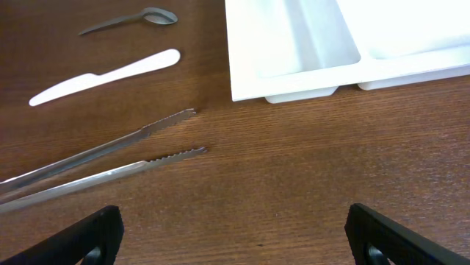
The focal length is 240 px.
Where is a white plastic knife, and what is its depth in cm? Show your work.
Location: (162, 59)
Endpoints: (31, 98), (180, 54)
Apparent span = √((180 − 31)² + (98 − 54)²) = 155 px
True span ≈ 17.5 cm
Distance = focal length × true span ÷ apparent span = 240 × 17.5 ÷ 155 = 27.1 cm
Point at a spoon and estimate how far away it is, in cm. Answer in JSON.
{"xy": [160, 17], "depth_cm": 28.8}
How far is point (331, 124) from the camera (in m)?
0.193
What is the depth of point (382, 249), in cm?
7.3
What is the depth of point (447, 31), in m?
0.216
